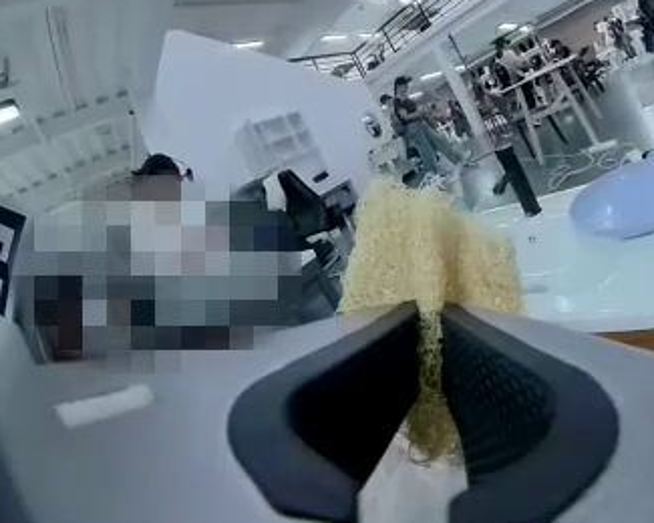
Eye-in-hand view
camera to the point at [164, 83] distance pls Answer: 3.29 metres.
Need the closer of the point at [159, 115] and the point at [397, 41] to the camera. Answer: The point at [159, 115].
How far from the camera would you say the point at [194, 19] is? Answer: 5.19 metres.
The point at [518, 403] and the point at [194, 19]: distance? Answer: 7.67 metres.
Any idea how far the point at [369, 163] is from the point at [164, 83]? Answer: 3.33 metres.
